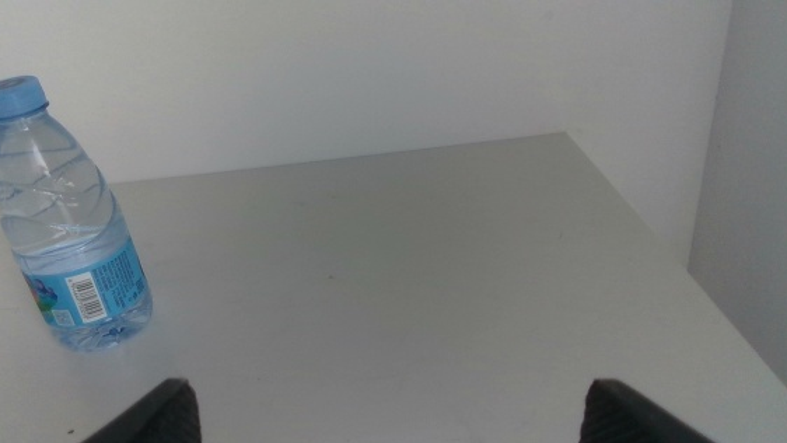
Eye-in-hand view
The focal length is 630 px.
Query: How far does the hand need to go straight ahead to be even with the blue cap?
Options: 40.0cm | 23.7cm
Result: 23.7cm
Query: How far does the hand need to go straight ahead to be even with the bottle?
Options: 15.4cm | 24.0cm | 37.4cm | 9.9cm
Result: 24.0cm
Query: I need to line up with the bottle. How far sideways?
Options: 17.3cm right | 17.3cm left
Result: 17.3cm left
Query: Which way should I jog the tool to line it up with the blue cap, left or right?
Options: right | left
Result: left
